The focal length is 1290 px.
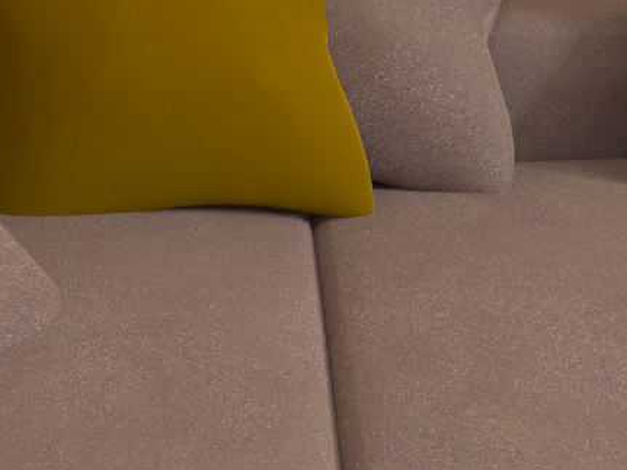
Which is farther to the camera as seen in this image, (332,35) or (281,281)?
(332,35)

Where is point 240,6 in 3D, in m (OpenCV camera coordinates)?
(-0.10, -0.32, 1.78)

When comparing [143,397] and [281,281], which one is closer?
[143,397]

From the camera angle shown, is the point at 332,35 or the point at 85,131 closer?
the point at 85,131

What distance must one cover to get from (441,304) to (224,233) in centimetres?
36

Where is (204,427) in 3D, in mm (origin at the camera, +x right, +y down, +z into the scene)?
(-105, 184, 1233)

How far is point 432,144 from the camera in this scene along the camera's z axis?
189 cm

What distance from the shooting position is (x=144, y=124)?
1742 millimetres

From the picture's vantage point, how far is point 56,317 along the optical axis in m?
1.42

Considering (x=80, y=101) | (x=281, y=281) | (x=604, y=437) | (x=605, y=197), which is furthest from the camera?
(x=605, y=197)

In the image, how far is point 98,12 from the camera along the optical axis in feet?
5.74

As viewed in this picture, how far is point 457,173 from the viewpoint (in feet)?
6.23

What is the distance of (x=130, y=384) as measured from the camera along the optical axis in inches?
50.9

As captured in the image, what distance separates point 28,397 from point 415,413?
381 mm

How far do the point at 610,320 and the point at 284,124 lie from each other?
0.56 meters

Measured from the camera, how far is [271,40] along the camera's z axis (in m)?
1.79

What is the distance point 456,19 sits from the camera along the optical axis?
1915 millimetres

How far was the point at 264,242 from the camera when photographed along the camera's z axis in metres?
1.72

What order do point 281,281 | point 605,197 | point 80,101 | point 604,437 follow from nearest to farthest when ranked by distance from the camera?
point 604,437, point 281,281, point 80,101, point 605,197

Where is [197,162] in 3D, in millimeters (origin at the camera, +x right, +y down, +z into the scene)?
(-160, -100, 1766)

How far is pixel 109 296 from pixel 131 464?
1.19 feet

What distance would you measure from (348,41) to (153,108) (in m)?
0.32

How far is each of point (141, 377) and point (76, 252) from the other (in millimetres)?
351
